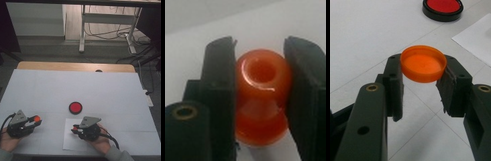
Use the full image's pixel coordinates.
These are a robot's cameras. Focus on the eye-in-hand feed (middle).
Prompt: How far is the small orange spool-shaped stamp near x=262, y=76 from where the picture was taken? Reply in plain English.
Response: Looks like 3.2 in.

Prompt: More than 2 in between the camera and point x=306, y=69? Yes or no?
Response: yes

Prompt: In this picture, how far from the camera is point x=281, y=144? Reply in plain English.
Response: About 4.6 in from the camera.

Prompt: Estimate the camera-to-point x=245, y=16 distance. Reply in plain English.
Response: It's 5.7 in away.

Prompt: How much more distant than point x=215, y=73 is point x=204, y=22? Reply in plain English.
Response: Around 2.6 in deeper.

